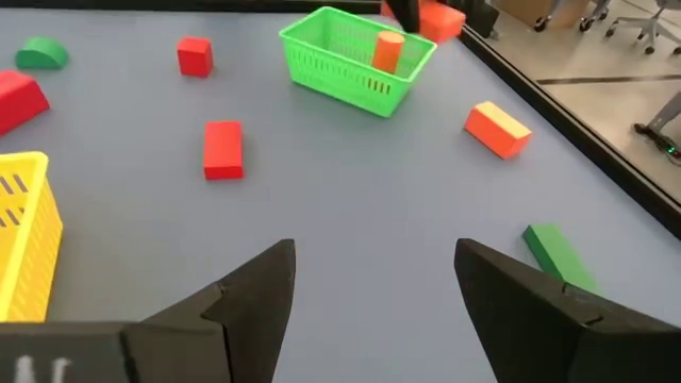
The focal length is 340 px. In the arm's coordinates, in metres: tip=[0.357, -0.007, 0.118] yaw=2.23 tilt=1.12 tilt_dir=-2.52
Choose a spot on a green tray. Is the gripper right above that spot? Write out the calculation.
Green tray: pixel (330, 40)
Spot straight below the gripper: (342, 370)
Offset right in the picture ~ -0.020 m
Offset up in the picture ~ 0.387 m
Picture right, in the arm's axes = (cos(yaw), sin(yaw)) = (cos(2.23), sin(2.23)) = (-0.612, 0.790)
Picture up, in the arm's axes = (-sin(yaw), cos(yaw)) = (-0.790, -0.612)
Move = offset right * picture right + offset up * picture up = -0.020 * (-0.612, 0.790) + 0.387 * (-0.790, -0.612) = (-0.293, -0.253) m
New position = tip + move = (0.357, -0.007) + (-0.293, -0.253) = (0.064, -0.260) m
Length of the move = sqrt((-0.293)**2 + (-0.253)**2) = 0.387 m
Lined up (within 0.02 m)? 0.387 >= 0.02, so no
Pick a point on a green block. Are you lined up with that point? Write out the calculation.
Green block: pixel (44, 54)
Spot straight below the gripper: (342, 370)
Offset right in the picture ~ -0.305 m
Offset up in the picture ~ 0.271 m
Picture right, in the arm's axes = (cos(yaw), sin(yaw)) = (cos(2.23), sin(2.23)) = (-0.612, 0.790)
Picture up, in the arm's axes = (-sin(yaw), cos(yaw)) = (-0.790, -0.612)
Move = offset right * picture right + offset up * picture up = -0.305 * (-0.612, 0.790) + 0.271 * (-0.790, -0.612) = (-0.027, -0.407) m
New position = tip + move = (0.357, -0.007) + (-0.027, -0.407) = (0.330, -0.414) m
Length of the move = sqrt((-0.027)**2 + (-0.407)**2) = 0.408 m
Lined up (within 0.02 m)? 0.408 >= 0.02, so no
